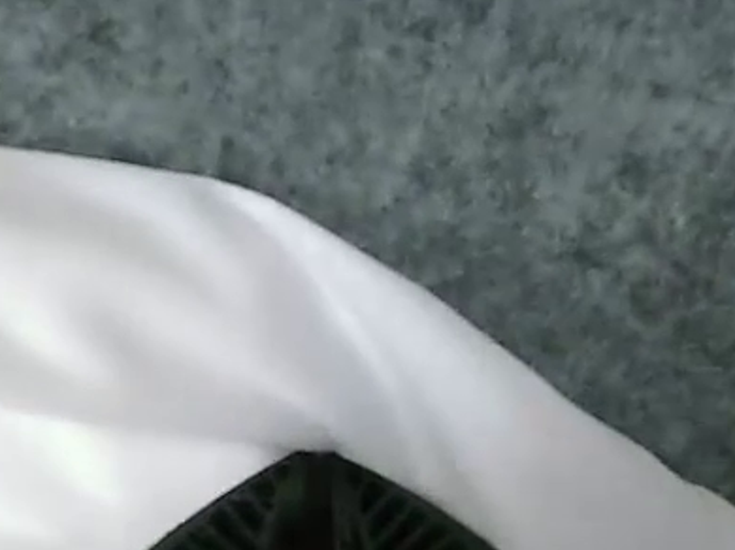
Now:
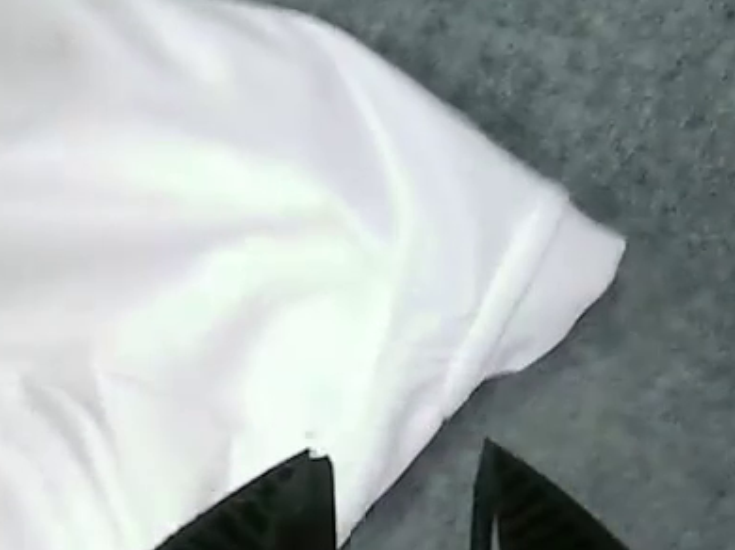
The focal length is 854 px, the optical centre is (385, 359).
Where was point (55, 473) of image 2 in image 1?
out of view
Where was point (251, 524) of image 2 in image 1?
on the gripper
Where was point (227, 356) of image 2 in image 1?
out of view
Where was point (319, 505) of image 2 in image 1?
on the gripper
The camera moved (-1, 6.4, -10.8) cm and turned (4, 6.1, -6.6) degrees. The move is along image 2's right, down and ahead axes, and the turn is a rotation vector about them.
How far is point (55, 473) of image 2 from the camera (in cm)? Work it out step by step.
In image 1: out of view, so can't triangulate
Depth ≈ 23.5 cm
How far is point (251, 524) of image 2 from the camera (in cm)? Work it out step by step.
In image 1: it moves with the camera, so can't triangulate
Depth ≈ 11.4 cm
